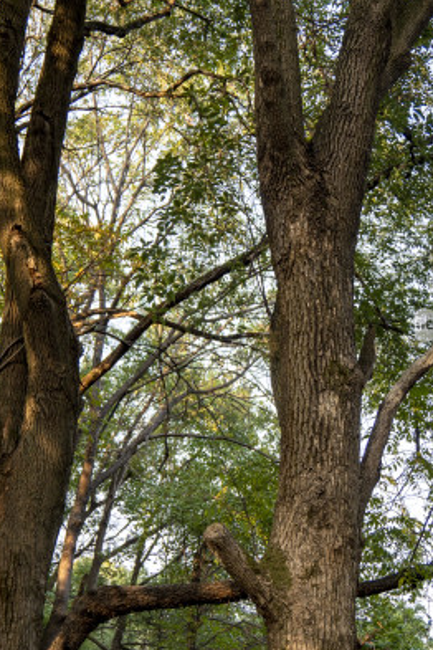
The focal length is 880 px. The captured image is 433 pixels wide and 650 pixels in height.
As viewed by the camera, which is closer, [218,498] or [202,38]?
[202,38]

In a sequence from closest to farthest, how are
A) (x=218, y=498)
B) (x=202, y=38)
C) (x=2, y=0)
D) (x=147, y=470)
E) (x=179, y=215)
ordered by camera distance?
1. (x=2, y=0)
2. (x=179, y=215)
3. (x=202, y=38)
4. (x=218, y=498)
5. (x=147, y=470)

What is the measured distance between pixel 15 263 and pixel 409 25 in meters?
2.32

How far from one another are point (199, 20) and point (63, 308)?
5161 millimetres

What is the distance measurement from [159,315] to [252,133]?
7.84 ft

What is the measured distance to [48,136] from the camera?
532cm

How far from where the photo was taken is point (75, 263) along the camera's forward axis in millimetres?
8873

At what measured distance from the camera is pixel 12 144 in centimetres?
502

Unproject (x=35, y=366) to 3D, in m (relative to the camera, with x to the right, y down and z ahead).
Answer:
(-0.93, 0.21, 4.54)

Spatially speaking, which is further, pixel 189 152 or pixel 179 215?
pixel 189 152

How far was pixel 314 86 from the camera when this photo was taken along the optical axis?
304 inches

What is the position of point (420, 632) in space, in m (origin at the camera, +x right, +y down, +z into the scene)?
(1.80, 2.71, 7.75)

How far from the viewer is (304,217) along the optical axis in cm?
362

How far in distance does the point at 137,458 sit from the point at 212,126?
10.6m

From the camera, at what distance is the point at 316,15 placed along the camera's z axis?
8176 mm

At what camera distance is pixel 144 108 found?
1193 cm

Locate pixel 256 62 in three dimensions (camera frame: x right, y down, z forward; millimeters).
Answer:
(182, -1180, 3953)

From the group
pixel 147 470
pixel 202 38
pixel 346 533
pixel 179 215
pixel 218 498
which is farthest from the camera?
pixel 147 470

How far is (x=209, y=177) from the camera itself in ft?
23.2

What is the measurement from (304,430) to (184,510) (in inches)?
421

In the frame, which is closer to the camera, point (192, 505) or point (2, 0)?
point (2, 0)

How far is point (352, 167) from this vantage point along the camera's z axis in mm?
3741

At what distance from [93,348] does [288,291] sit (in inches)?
448
